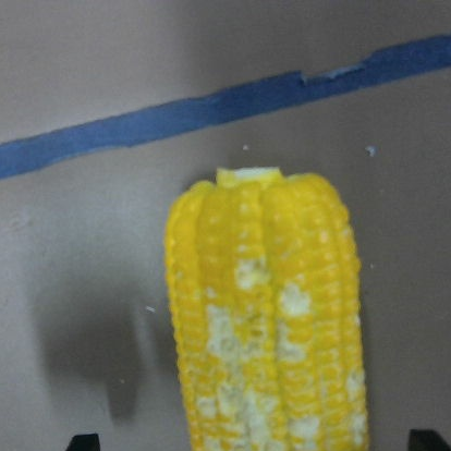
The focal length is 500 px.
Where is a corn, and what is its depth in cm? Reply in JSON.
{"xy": [265, 266], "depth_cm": 11.4}
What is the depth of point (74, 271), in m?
0.161
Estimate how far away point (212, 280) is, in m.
0.117
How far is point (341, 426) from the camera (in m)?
0.125
